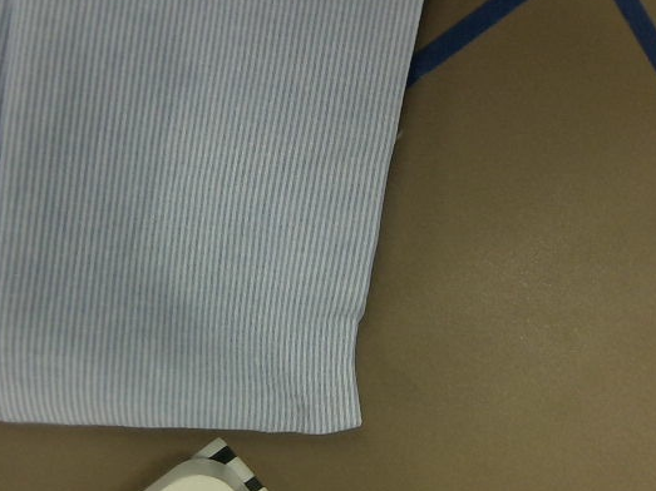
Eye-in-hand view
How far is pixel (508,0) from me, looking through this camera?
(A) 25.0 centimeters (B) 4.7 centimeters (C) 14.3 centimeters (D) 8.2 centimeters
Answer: A
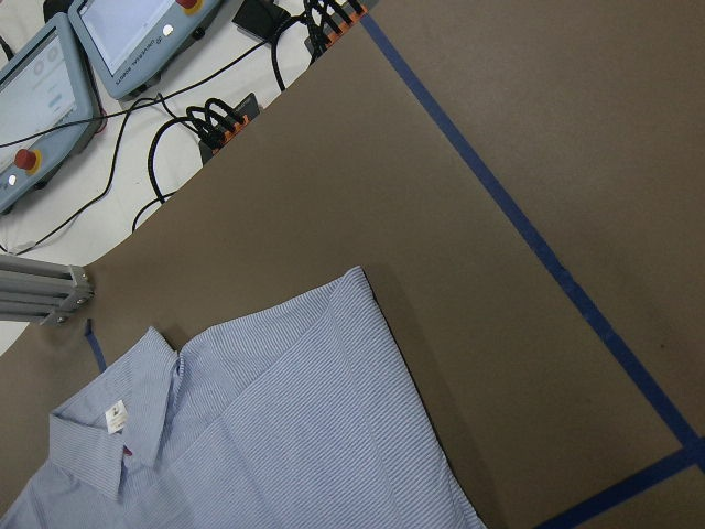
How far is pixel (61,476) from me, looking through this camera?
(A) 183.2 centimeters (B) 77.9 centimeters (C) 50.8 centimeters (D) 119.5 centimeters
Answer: C
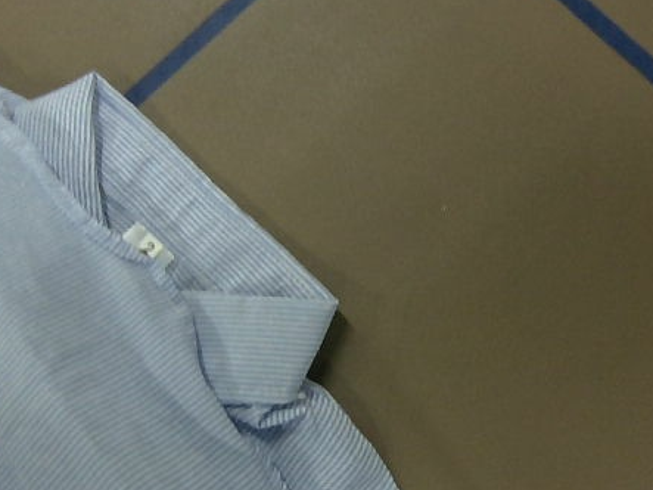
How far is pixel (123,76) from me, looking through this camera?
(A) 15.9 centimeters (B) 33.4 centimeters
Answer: B
